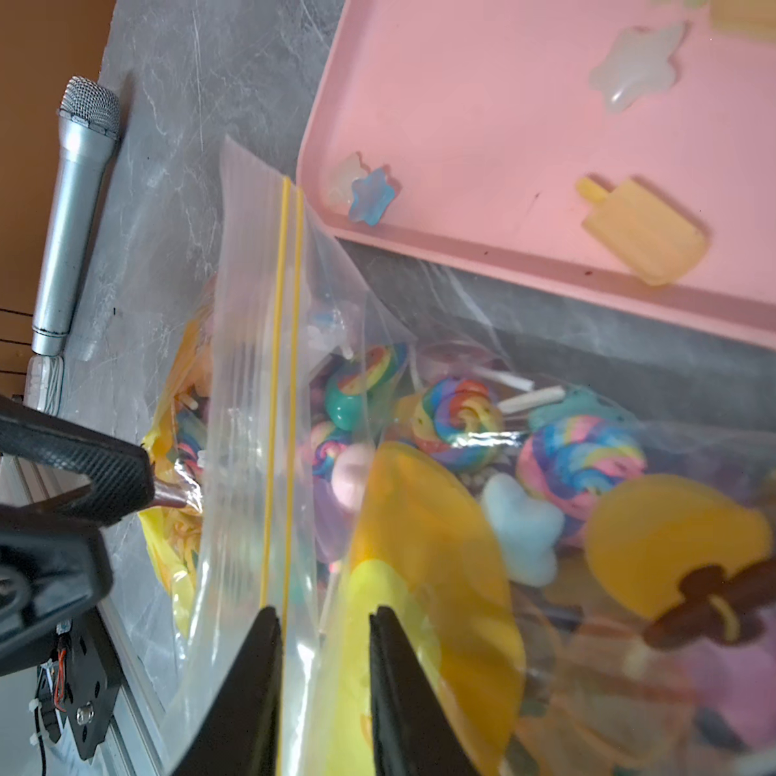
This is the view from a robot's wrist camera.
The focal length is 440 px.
**For alignment with the silver microphone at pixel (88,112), how should the TCP move across and up or down in its own frame?
1) 7.8 inches to the right, 4.4 inches down
2) 7.8 inches to the left, 4.4 inches down
3) 7.8 inches to the right, 4.4 inches up
4) 7.8 inches to the left, 4.4 inches up**
4)

**How far does the camera sit from the silver microphone?
1) 14.3 inches
2) 21.3 inches**
1)

